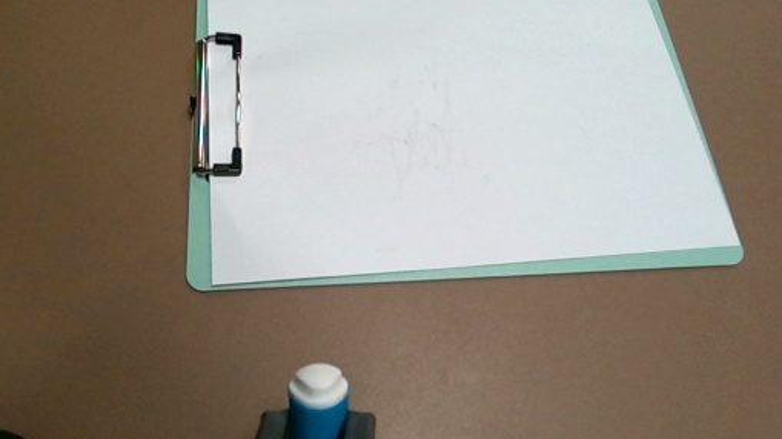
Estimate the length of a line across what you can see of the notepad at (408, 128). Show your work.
Real size ≈ 28.1 cm
Endpoints: (241, 128), (699, 128)
Size in the image = 699 − 241 = 458 px
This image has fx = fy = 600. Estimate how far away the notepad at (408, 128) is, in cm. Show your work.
Depth = focal length × real size / size in the image = 600 × 28.1 / 458 = 36.8 cm
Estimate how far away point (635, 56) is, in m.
0.387
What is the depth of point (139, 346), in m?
0.289
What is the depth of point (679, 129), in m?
0.368
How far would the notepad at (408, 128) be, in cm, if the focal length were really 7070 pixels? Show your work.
Depth = focal length × real size / size in the image = 7070 × 28.1 / 458 = 433.8 cm
